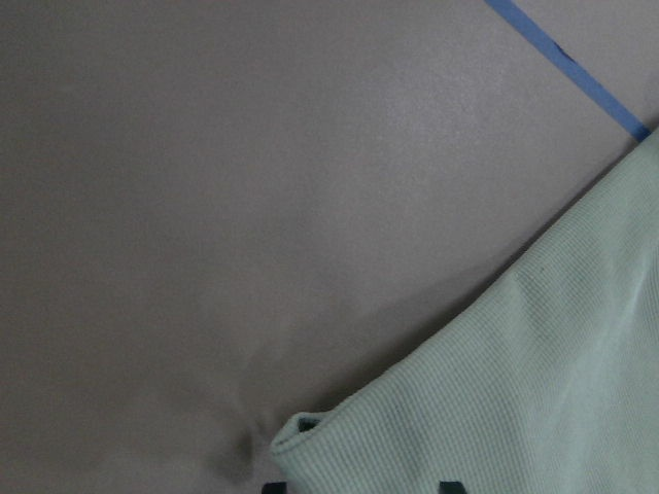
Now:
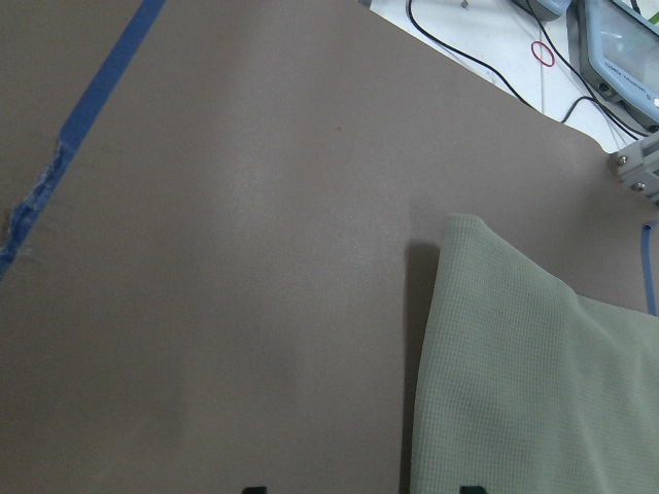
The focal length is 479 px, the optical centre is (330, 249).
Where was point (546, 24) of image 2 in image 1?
out of view
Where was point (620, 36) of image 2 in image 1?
out of view
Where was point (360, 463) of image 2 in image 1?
out of view
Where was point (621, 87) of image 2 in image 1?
out of view
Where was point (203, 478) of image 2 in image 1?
out of view
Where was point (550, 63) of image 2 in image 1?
out of view
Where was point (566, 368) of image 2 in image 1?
out of view
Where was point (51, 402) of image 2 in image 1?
out of view
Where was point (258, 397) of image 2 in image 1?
out of view
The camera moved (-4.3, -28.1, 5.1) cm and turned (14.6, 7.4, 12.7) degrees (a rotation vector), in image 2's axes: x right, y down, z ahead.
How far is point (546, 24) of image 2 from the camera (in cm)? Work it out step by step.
In image 1: out of view, so can't triangulate
Depth by eye ≈ 69.0 cm
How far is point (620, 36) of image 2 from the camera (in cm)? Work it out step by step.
In image 1: out of view, so can't triangulate
Depth by eye ≈ 73.1 cm
